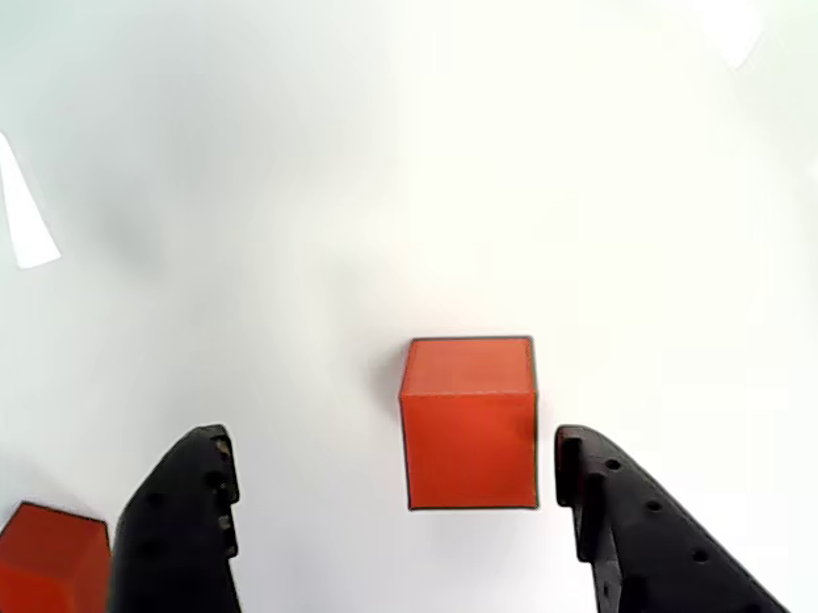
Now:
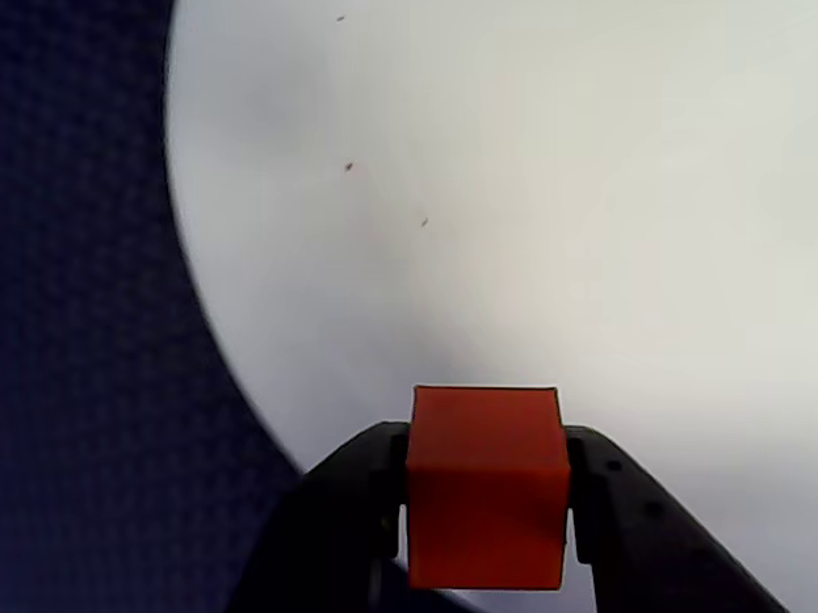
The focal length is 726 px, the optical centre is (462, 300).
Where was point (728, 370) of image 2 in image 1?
[341, 598]
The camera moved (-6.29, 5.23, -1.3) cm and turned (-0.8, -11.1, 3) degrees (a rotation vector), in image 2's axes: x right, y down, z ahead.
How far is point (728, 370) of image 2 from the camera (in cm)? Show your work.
In image 1: (341, 598)
Lens distortion: too large to triangulate
Depth ≈ 17.5 cm
